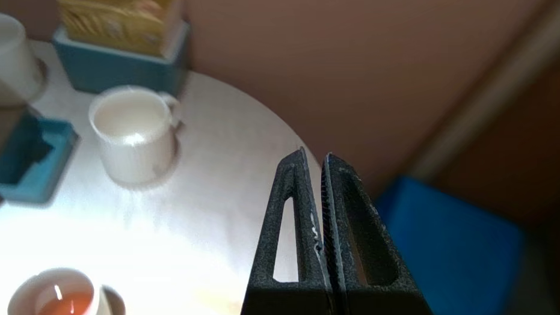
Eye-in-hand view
Input: From the camera's point of view, which is nearer: the spot at (56, 250) or the spot at (446, 80)?
Output: spot at (56, 250)
Input: I need the actual distance from the spot at (56, 250) to the spot at (224, 236), not the on-screen one. Use cm.
Output: 19.5
Input: How far into the scene is the spot at (224, 236), counting from the camera, in cm?
Output: 49.1
Input: Camera distance of the spot at (126, 50), in cm?
Output: 54.4
Input: Going by depth from the camera, is the spot at (236, 271) the nearer one relative to the spot at (538, 136)? True or false?
Output: true
Input: Along the viewing direction, how far away is the spot at (186, 272), in cm?
Output: 45.3
